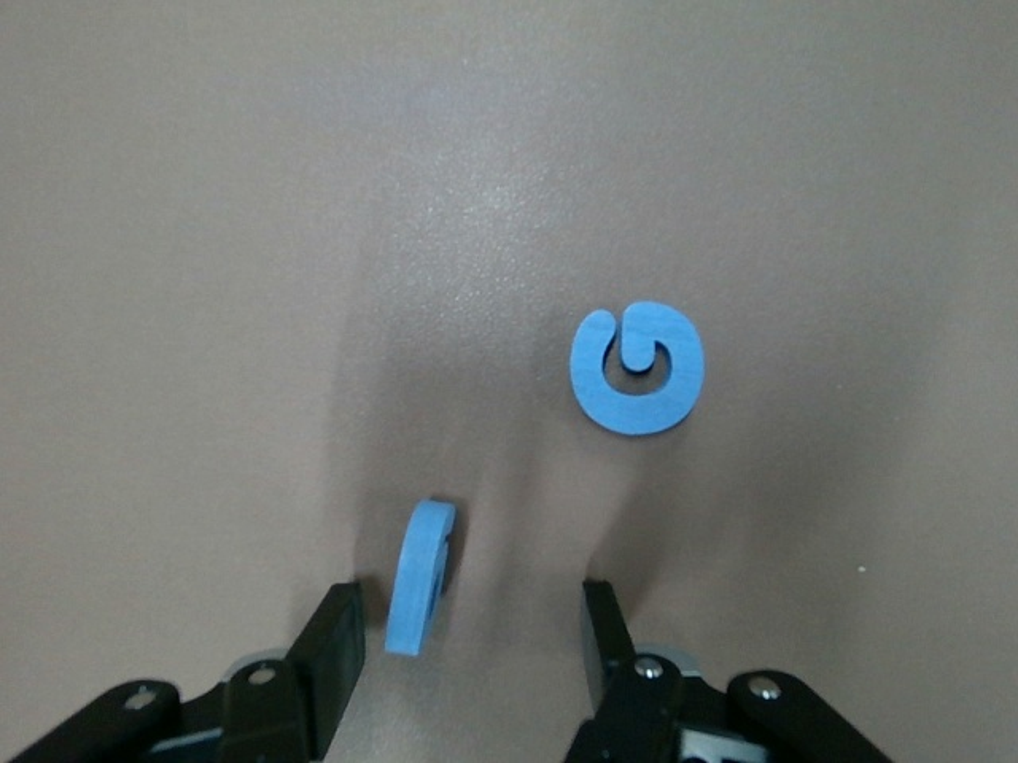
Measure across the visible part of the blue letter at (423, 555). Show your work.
Actual size: about 3.5 cm
Endpoints: (404, 655), (434, 499)
Size in the image = sqrt((434 - 404)^2 + (655 - 499)^2) = 159 px
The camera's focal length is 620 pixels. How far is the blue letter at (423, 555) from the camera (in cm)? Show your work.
Depth = focal length * actual size / size in the image = 620 * 3.5 / 159 = 13.6 cm
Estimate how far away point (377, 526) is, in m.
0.157
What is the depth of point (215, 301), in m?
0.158
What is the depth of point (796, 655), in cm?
15.1
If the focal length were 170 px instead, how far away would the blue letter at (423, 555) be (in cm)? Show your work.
Depth = focal length * actual size / size in the image = 170 * 3.5 / 159 = 3.7 cm
